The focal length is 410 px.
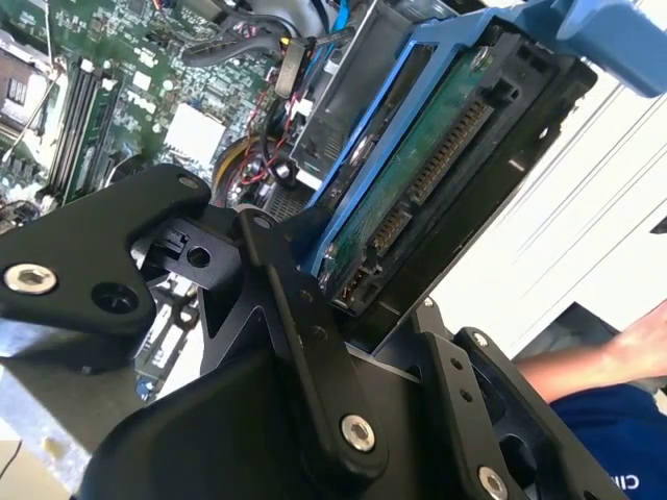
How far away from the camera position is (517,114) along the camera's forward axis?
0.090 meters

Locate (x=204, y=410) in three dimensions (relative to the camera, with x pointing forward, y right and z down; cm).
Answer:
(6.6, -2.0, 2.6)

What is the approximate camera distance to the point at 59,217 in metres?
0.078

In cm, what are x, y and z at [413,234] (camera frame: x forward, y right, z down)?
(10.5, 2.1, -0.3)

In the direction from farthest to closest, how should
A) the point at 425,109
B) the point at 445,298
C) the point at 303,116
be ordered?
the point at 445,298
the point at 303,116
the point at 425,109

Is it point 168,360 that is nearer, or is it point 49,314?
point 49,314

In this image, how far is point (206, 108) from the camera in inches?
14.63

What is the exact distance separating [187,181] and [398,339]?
0.240 ft

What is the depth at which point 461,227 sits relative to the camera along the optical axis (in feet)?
0.332

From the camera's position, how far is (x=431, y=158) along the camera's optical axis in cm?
10.1

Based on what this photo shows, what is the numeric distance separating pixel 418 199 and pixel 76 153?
397 mm

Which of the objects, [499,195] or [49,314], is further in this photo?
[499,195]

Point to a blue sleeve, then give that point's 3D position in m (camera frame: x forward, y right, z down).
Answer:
(599, 431), at (0.697, 0.457, 0.315)

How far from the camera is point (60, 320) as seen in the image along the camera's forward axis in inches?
2.45

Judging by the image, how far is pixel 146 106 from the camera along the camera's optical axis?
1.226 feet

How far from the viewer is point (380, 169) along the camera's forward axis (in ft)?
0.410

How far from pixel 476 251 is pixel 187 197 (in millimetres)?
408

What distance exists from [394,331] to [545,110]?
0.067 meters
